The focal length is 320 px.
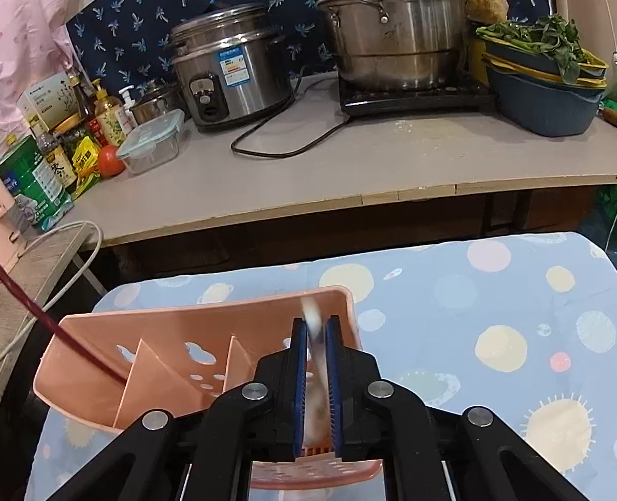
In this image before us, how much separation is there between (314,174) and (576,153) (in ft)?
1.355

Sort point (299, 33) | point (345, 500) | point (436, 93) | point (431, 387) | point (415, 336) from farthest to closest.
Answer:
point (299, 33) → point (436, 93) → point (415, 336) → point (431, 387) → point (345, 500)

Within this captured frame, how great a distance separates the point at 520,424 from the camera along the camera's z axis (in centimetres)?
17.2

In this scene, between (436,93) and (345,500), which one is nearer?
(345,500)

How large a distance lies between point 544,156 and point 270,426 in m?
0.485

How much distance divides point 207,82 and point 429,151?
43.5 cm

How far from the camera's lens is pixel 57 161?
0.619 metres

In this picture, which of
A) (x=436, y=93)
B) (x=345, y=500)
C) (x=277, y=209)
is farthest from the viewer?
(x=436, y=93)

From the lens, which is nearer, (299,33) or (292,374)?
(292,374)

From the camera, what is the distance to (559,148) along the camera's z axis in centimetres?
36.4

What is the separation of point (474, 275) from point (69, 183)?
0.902 metres

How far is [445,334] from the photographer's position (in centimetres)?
24.9

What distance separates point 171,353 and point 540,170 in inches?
17.89

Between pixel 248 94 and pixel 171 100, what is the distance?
12.18 inches

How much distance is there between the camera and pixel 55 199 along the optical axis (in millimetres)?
554

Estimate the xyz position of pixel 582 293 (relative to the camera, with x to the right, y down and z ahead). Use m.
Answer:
(0.269, 0.043, 0.228)

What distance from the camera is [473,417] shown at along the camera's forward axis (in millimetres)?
60

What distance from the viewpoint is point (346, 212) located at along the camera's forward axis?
0.455 meters

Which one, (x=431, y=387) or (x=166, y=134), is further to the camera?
(x=166, y=134)

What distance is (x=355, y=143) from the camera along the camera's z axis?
1.537 feet

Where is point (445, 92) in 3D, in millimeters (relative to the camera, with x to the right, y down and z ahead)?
(232, -269, 464)

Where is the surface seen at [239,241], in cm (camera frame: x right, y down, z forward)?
(-10.9, -1.4, 50.0)

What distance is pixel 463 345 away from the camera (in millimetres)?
235
